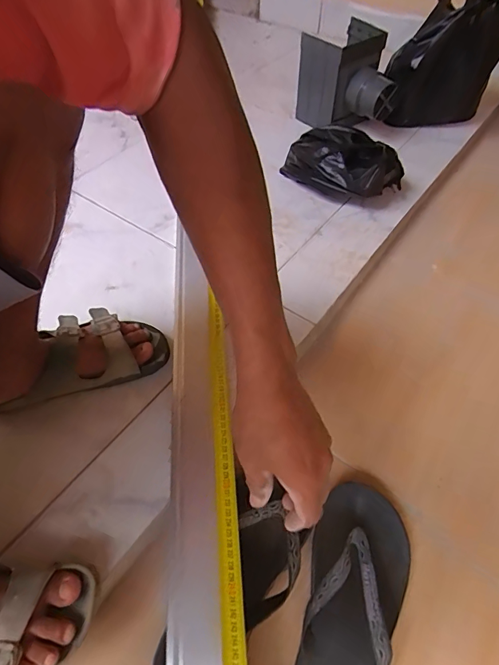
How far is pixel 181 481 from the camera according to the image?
1.593ft

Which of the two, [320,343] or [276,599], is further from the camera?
[320,343]

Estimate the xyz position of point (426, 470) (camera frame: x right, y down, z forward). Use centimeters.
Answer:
(24.0, 18.8, 56.0)

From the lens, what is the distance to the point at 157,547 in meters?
0.466

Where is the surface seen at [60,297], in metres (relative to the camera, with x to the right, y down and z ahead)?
(-0.301, -0.055, 0.656)

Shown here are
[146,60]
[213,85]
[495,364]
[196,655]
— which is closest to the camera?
[146,60]

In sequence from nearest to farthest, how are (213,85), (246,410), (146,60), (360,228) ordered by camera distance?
(146,60)
(213,85)
(246,410)
(360,228)

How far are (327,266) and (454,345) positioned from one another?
0.239 metres

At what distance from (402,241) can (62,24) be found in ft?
2.321

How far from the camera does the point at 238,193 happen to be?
0.259 metres

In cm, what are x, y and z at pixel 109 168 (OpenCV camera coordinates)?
(-27.7, -32.5, 81.4)

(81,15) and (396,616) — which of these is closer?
(81,15)

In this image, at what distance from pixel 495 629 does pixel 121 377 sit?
514 mm

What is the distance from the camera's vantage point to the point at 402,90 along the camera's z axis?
947 millimetres

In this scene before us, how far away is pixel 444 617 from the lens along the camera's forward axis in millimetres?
448

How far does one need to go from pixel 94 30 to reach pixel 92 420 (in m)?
0.461

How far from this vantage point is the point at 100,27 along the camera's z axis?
0.666ft

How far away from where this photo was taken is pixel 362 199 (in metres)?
0.760

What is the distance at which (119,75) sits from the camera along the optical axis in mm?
219

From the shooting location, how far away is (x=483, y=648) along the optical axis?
423mm

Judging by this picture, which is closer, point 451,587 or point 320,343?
point 451,587

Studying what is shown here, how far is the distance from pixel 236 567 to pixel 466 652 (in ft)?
0.843

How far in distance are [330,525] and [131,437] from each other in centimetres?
26.8
